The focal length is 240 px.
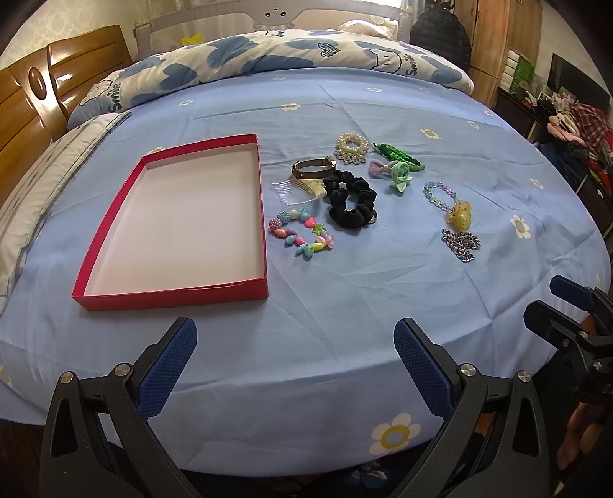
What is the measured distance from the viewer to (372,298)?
193 mm

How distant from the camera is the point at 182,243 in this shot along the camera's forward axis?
239 mm

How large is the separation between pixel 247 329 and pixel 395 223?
7.64 inches

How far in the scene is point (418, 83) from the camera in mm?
734

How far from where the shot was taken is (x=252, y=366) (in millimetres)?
160

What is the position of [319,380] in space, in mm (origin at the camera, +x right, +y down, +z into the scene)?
(17, 92, 152)

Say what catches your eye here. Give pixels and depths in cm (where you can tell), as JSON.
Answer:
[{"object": "green braid", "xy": [398, 154], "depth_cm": 34.7}, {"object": "empty red tray", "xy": [114, 214], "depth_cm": 25.3}, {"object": "black scrunchie", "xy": [351, 204]}, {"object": "silver chain", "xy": [462, 245]}, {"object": "clear comb", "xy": [297, 191]}, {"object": "rolled blue-and-white quilt", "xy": [267, 53], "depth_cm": 65.8}]

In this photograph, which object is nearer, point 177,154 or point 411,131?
point 177,154

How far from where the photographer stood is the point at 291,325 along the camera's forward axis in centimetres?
18.1

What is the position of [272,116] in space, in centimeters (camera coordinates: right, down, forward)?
(-5.0, -29.3, 44.9)

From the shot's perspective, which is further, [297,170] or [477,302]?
[297,170]

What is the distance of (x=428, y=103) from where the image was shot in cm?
57.9

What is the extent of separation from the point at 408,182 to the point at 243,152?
26.1cm

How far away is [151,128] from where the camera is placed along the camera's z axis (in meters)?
0.466

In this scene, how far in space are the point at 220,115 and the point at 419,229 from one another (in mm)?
490

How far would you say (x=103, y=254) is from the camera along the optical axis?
0.727ft

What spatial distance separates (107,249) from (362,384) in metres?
0.315

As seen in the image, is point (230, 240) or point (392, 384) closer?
point (392, 384)
